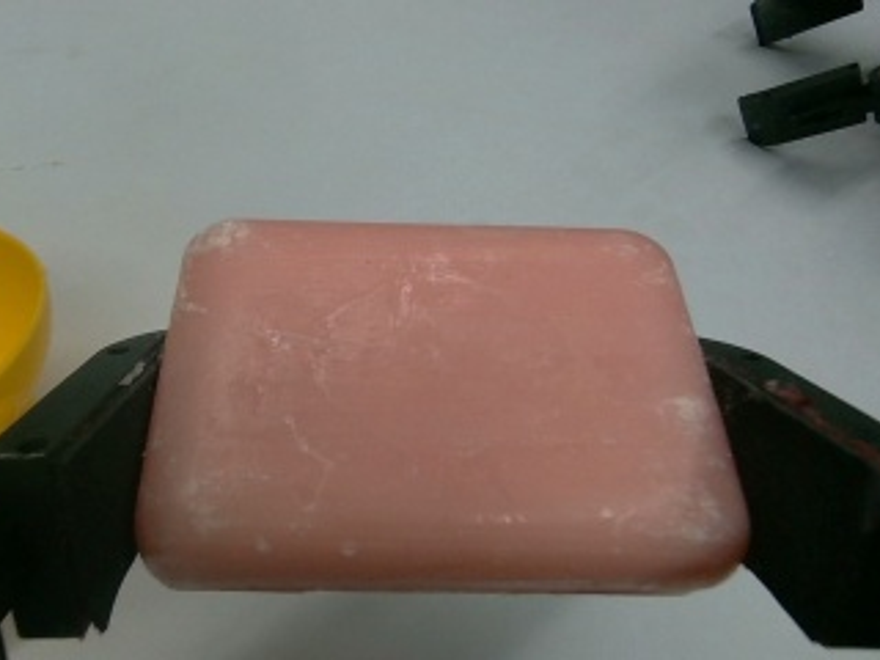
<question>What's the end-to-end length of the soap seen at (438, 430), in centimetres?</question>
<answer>7.1 centimetres</answer>
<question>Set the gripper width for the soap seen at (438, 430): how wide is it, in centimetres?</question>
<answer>4.8 centimetres</answer>
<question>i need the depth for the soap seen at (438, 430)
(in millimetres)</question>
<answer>73 millimetres</answer>
